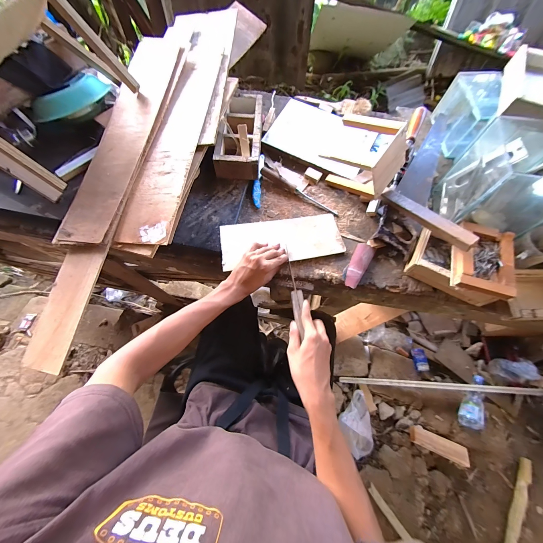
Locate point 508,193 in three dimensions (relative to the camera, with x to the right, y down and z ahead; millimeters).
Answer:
(503, -166, 507)

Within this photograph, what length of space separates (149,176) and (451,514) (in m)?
1.665

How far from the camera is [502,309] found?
1.685 feet

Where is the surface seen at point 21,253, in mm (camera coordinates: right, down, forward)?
(-1093, -78, 1044)

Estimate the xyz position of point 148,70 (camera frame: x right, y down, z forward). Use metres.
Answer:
(-0.337, -0.551, 0.655)

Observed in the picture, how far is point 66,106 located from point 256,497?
0.911 meters

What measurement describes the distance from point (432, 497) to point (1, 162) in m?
1.795

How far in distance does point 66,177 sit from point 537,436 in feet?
6.805

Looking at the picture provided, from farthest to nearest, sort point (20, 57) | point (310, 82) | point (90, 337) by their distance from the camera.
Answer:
1. point (310, 82)
2. point (90, 337)
3. point (20, 57)

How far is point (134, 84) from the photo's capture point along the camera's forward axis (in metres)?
0.609

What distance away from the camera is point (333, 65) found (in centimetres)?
212.9

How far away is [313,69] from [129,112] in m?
2.167

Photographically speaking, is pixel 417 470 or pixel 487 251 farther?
pixel 417 470

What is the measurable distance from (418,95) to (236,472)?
2.698 meters

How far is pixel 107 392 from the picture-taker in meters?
0.295

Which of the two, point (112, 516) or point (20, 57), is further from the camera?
point (20, 57)

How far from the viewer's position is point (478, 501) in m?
1.029

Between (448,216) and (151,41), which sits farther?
(151,41)

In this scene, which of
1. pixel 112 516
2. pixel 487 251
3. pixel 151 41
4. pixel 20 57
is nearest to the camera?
pixel 112 516

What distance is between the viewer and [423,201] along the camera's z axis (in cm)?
59.5

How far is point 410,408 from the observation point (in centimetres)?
109.6

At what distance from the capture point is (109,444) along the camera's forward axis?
9.93 inches

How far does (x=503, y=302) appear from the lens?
509mm
